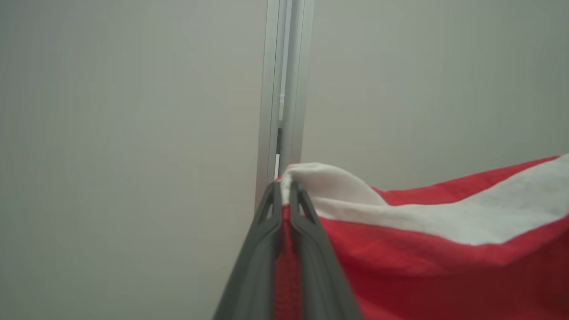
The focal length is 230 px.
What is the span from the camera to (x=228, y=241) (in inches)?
14.42

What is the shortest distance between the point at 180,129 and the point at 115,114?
3.15 inches

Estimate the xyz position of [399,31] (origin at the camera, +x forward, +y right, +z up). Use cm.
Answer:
(45.2, 22.2, 24.9)

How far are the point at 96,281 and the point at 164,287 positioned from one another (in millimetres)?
90

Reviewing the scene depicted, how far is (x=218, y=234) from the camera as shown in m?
0.360

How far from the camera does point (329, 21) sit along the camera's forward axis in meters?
0.397

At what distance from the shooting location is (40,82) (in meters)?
0.279

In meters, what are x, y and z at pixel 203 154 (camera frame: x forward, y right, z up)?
(0.345, -0.120, 0.008)

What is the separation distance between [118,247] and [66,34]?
0.281 m

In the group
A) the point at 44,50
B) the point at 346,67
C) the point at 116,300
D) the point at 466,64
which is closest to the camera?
the point at 44,50

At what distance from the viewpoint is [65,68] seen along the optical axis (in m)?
0.286

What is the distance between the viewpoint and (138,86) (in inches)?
12.34

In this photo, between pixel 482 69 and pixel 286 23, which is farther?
pixel 482 69

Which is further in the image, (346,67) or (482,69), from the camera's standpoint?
(482,69)

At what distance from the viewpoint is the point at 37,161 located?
283mm

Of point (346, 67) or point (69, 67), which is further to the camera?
point (346, 67)

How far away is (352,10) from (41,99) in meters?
0.472

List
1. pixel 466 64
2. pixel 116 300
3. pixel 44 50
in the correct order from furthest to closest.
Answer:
pixel 466 64, pixel 116 300, pixel 44 50

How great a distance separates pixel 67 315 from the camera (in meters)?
0.302

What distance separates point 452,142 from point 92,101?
2.197ft

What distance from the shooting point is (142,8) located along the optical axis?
1.010 feet

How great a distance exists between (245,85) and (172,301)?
0.349 meters

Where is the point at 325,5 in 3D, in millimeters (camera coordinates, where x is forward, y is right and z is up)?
(392, 68, 255)
